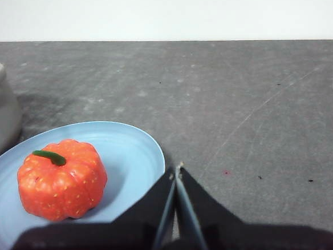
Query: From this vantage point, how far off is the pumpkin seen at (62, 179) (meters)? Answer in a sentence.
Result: The pumpkin seen at (62, 179) appears at a camera distance of 0.23 m.
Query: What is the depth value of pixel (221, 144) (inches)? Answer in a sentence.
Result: The distance between the lens and pixel (221, 144) is 13 in.
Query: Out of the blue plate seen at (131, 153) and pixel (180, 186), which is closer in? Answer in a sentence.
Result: Of the blue plate seen at (131, 153) and pixel (180, 186), the lower depth value goes to pixel (180, 186).
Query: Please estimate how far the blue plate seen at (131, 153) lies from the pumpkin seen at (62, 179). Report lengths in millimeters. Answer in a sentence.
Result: The direct distance between the blue plate seen at (131, 153) and the pumpkin seen at (62, 179) works out to 109 mm.
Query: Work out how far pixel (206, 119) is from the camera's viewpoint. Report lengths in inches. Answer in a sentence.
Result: Pixel (206, 119) sits 15 in from the camera.
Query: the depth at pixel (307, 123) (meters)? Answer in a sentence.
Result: The estimated depth of pixel (307, 123) from the camera is 0.35 m.
